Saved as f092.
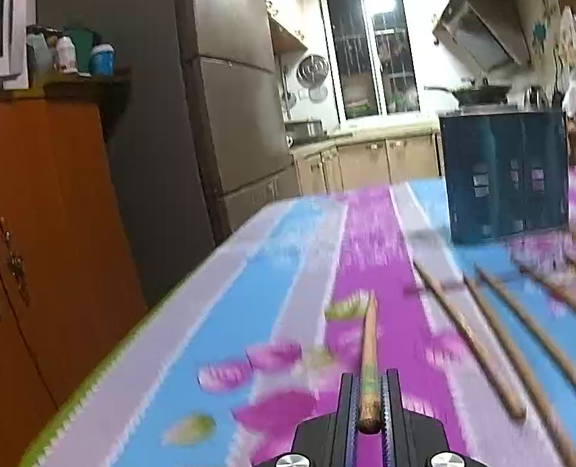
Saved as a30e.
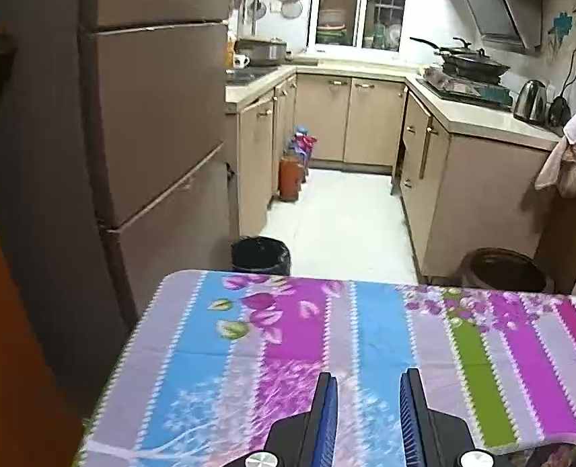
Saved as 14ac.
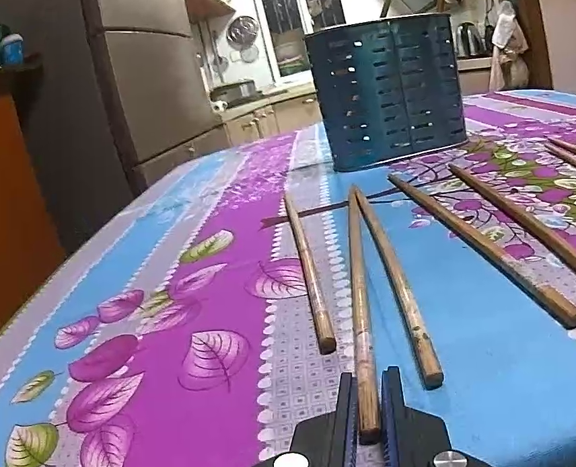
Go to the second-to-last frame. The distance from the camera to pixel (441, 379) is 45.0 centimetres.
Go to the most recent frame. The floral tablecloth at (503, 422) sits 9.9 centimetres from the camera.
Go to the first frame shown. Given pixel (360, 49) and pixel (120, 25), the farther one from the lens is pixel (360, 49).
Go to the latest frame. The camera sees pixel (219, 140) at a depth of 145.7 centimetres.
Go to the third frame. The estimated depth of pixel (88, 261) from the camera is 39.5 centimetres.
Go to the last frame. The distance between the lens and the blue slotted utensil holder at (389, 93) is 36.8 centimetres.
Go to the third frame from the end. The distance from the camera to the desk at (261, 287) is 41.7 centimetres.
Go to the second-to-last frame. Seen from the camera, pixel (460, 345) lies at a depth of 50.1 centimetres.
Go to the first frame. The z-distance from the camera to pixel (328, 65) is 355.9 centimetres.
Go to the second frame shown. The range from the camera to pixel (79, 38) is 56.8 centimetres.
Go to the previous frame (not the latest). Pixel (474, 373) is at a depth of 45.7 centimetres.
